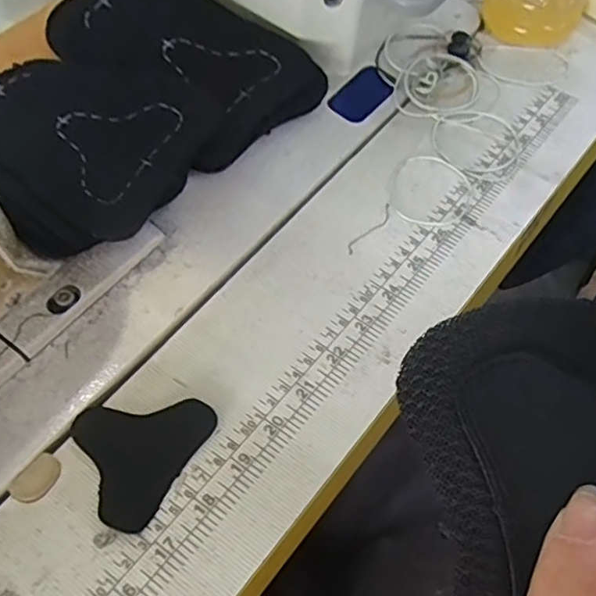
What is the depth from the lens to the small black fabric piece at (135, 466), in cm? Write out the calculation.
Opposite edges: (70, 428), (216, 427)
True span parallel to the image plane ~ 7.1 cm
Span in the image = sqrt((216 - 70)**2 + (428 - 427)**2) = 146 px
Focal length ~ 600 px
Depth = focal length * true span / span in the image = 600 * 7.1 / 146 = 29.2 cm
